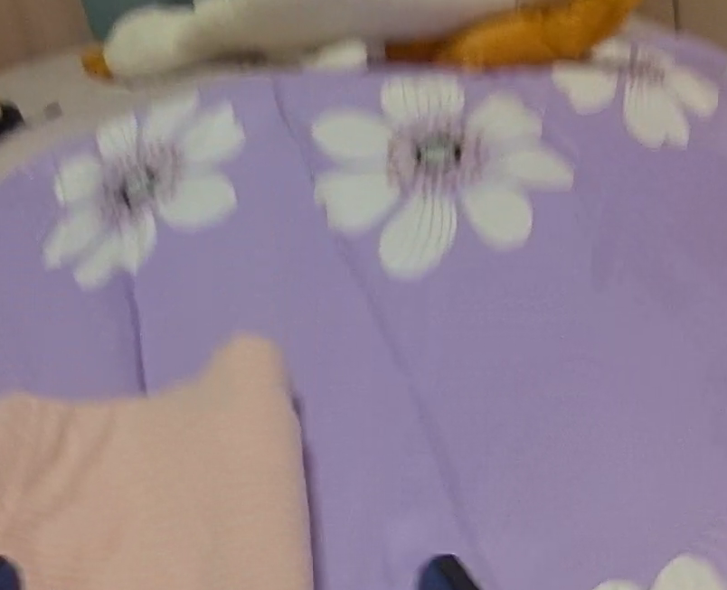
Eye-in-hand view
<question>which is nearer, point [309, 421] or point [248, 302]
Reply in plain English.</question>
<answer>Pretty sure it's point [309, 421].</answer>
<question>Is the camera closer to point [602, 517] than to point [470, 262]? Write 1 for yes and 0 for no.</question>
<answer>1</answer>
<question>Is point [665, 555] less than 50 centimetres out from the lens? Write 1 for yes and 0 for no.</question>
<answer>1</answer>
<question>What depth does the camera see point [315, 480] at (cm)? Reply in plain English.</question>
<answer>27.4 centimetres from the camera.</answer>
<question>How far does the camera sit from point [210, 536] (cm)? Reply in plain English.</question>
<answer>Point [210, 536] sits about 22.2 centimetres away.</answer>
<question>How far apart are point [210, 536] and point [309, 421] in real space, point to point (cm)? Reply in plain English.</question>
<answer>Somewhere around 9.8 centimetres.</answer>
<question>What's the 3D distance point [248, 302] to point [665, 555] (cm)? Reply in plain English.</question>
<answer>Looks like 31.6 centimetres.</answer>
